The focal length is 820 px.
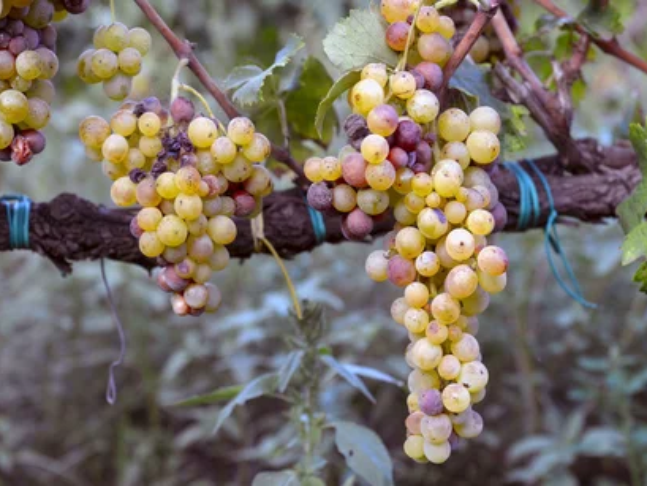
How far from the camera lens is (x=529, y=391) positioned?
157cm

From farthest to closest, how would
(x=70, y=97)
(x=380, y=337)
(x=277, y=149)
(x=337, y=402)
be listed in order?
(x=70, y=97) → (x=380, y=337) → (x=337, y=402) → (x=277, y=149)

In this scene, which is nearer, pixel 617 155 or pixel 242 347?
pixel 617 155

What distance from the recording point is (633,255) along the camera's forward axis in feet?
2.37

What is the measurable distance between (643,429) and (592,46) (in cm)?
69

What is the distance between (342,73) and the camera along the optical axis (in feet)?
2.11

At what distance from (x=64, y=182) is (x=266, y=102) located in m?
1.37

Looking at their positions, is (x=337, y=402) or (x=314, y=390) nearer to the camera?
(x=314, y=390)

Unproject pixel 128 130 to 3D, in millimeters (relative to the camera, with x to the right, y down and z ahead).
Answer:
(-155, -90, 654)

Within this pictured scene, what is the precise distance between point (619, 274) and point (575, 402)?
0.31m

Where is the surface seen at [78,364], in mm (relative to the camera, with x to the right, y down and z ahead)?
(-529, 263, 1768)

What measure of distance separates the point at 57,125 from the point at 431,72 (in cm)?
160

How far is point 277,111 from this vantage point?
2.95 ft

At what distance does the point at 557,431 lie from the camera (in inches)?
59.1

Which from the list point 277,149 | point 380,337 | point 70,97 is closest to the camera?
point 277,149

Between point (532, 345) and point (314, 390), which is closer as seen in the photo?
point (314, 390)

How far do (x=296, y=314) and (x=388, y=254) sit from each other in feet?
0.92

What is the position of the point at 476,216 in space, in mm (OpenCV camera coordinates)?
(112, -20, 603)

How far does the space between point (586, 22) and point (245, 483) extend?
1171 millimetres

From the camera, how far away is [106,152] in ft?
2.12

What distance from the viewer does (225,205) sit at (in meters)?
0.67

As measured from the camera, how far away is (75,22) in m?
3.45

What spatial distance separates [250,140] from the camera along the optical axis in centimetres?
65
